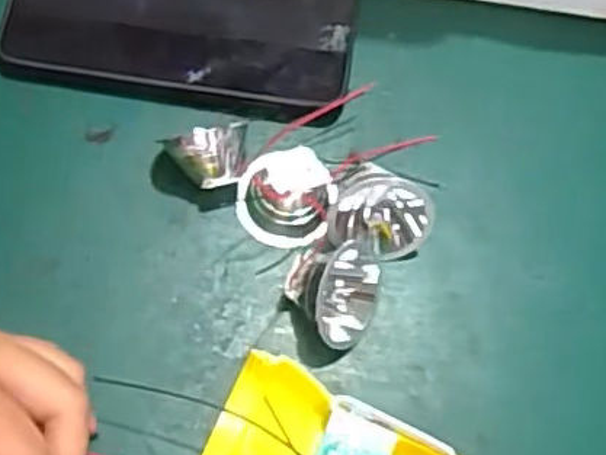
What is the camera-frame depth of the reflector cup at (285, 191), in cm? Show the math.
Opposite edges: (291, 146), (290, 250)
Physical size parallel to the image plane ≈ 4.5 cm
Apparent size = √((291 - 290)² + (250 - 146)²) = 104 px
Focal length ≈ 820 px
Distance = focal length × physical size / apparent size = 820 × 4.5 / 104 = 35.5 cm
